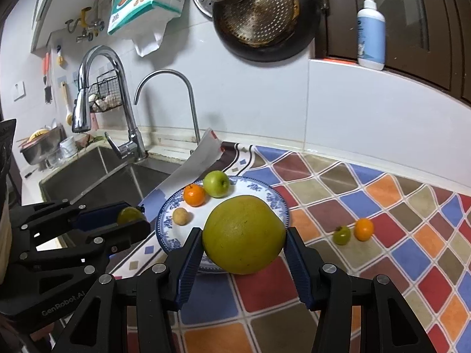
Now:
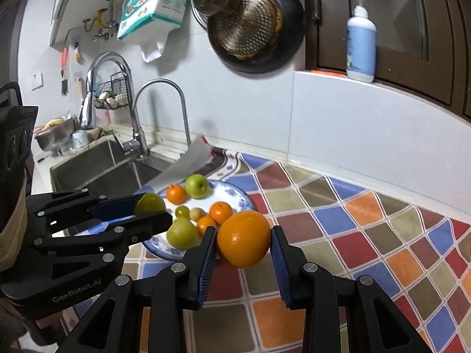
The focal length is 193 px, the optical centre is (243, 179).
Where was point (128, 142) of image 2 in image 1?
[125, 145]
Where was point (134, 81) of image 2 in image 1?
[127, 78]
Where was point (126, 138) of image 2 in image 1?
[119, 142]
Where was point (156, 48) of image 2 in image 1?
[153, 40]
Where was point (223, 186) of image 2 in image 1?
[243, 181]
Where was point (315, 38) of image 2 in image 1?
[324, 28]
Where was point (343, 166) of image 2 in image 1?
[360, 151]
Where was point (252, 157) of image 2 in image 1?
[267, 149]
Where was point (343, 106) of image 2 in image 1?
[359, 93]
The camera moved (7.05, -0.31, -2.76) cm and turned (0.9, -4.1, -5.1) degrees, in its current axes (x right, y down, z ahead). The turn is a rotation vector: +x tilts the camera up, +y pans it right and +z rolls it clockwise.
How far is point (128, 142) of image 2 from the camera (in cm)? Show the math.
In image 1: (125, 145)
Lens distortion: too large to triangulate
Depth by eye ≈ 56.1 cm
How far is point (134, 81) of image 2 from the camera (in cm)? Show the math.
In image 1: (127, 78)
Lens distortion: too large to triangulate
Depth by eye ≈ 61.5 cm
